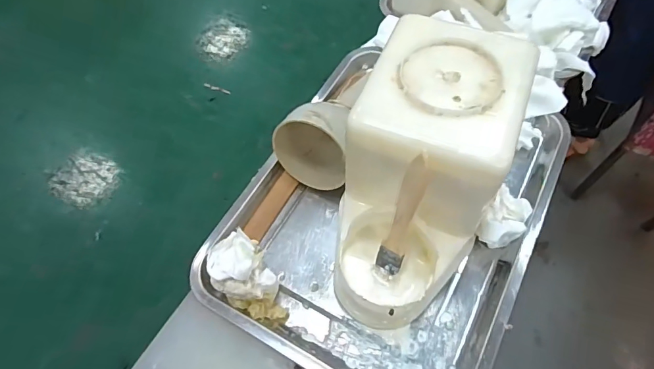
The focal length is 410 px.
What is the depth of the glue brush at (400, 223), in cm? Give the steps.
Opposite edges: (424, 152), (384, 273)
Physical span across the line of sight ≈ 10.3 cm
Span in pixels = √((424 - 384)² + (273 - 152)²) = 127 px
Depth = focal length × physical span / span in pixels = 410 × 10.3 / 127 = 33.3 cm
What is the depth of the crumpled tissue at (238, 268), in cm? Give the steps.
Opposite edges: (209, 276), (279, 276)
Physical span across the line of sight ≈ 6.7 cm
Span in pixels = 279 - 209 = 70 px
Depth = focal length × physical span / span in pixels = 410 × 6.7 / 70 = 39.2 cm
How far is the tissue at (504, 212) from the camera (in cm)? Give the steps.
Opposite edges: (524, 198), (490, 248)
Physical span across the line of sight ≈ 6.2 cm
Span in pixels = √((524 - 490)² + (248 - 198)²) = 60 px
Depth = focal length × physical span / span in pixels = 410 × 6.2 / 60 = 42.4 cm
